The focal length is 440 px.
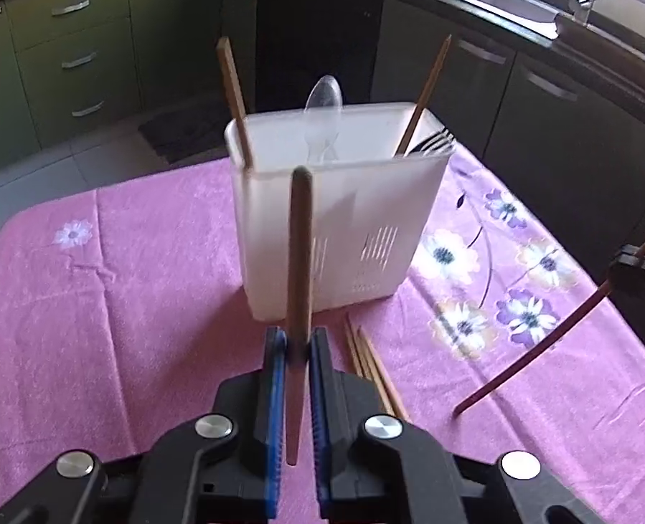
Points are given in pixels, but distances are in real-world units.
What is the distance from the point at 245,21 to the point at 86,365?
158.5 centimetres

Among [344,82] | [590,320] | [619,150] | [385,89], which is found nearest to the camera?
[590,320]

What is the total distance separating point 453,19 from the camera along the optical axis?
882 mm

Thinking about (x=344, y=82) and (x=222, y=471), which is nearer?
(x=222, y=471)

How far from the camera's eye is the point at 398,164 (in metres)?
0.267

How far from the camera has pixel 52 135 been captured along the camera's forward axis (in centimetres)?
150.2

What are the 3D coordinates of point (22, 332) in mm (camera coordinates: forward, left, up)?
(322, 263, -67)

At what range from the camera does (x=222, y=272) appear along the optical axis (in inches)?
15.48

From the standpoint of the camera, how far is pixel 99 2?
4.137 ft

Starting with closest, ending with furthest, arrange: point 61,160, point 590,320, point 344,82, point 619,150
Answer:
point 590,320
point 619,150
point 344,82
point 61,160

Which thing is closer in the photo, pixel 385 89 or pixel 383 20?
pixel 383 20

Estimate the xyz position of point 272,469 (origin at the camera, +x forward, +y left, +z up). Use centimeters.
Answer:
(7.3, 0.8, -3.7)

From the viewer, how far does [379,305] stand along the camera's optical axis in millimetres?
386

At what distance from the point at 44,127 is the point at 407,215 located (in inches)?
67.49

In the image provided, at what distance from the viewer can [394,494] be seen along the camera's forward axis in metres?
0.069

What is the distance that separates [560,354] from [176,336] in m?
0.342

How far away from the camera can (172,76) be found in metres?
1.703

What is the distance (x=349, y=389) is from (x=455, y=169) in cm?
48.9

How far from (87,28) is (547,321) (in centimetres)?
169.3

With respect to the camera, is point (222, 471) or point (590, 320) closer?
point (222, 471)

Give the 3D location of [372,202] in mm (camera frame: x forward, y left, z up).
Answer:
(287, -33, 39)

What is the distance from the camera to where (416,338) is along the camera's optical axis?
0.366m

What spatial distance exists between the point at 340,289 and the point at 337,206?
9.8cm
